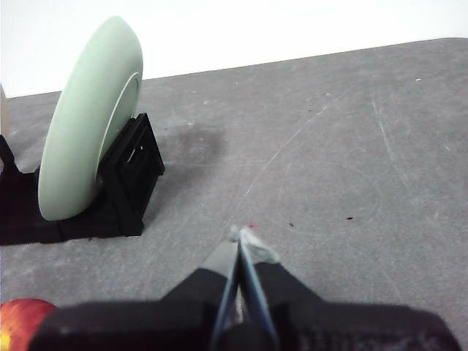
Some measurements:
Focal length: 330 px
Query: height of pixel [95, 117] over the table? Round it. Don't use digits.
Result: Thirteen centimetres
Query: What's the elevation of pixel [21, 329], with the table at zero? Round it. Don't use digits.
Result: Six centimetres
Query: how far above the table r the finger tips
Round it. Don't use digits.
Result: Twelve centimetres
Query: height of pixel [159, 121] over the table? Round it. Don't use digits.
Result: Zero centimetres
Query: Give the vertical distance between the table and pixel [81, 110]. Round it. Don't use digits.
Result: Fourteen centimetres
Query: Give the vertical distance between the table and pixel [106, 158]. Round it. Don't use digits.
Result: Nine centimetres
